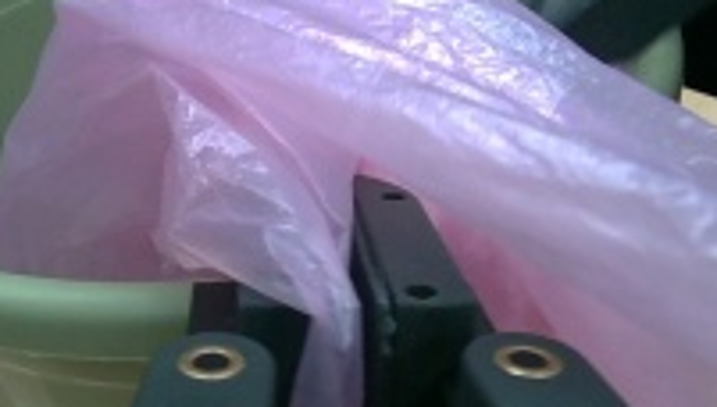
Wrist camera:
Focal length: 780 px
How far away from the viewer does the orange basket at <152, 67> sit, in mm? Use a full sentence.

I don't see any orange basket in this image.

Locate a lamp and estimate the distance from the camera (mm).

I can't find the lamp in this picture.

